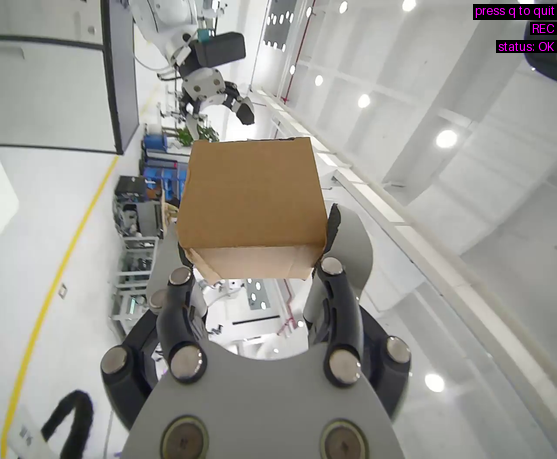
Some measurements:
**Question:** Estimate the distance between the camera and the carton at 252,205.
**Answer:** Around 10.8 centimeters

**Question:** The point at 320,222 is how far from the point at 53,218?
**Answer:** Around 260.6 centimeters

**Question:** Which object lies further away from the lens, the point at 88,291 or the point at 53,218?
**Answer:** The point at 88,291

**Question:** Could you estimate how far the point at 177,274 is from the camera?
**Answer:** Around 8.7 centimeters

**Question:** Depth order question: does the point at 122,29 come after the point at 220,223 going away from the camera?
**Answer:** Yep

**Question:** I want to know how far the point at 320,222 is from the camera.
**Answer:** Around 10.3 centimeters

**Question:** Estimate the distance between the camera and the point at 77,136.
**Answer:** Around 75.6 centimeters

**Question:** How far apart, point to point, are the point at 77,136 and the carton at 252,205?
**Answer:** Around 101.1 centimeters

